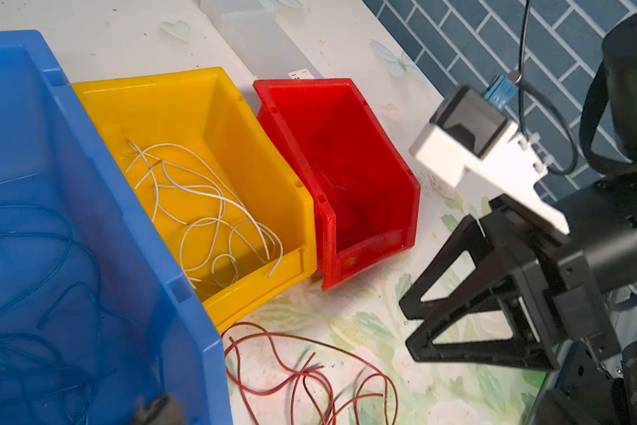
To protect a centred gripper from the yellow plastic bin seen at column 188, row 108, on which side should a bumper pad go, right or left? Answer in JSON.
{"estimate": "left"}
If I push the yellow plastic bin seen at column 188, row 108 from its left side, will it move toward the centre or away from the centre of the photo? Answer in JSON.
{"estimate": "toward the centre"}
